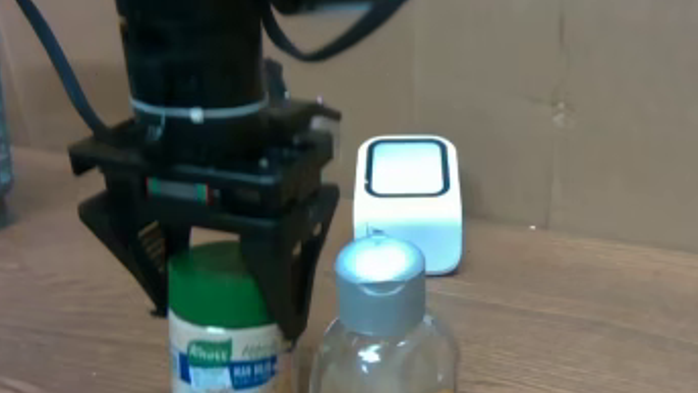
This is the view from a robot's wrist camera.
The camera is separated from the spot at pixel (x=603, y=225) by 60 cm.
From the lens, the spot at pixel (x=182, y=159) is about 29 cm away.
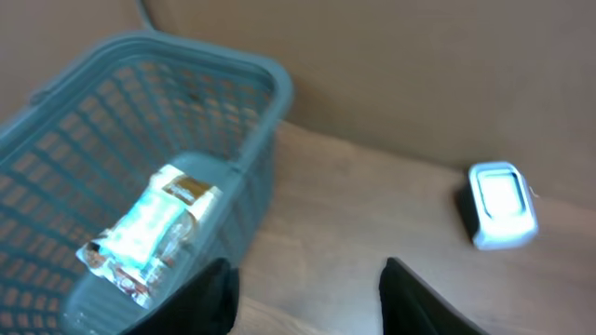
The camera is separated from the spot at pixel (x=98, y=119) by 44 cm.
From the lens, the spot at pixel (x=529, y=52) is about 41 cm away.
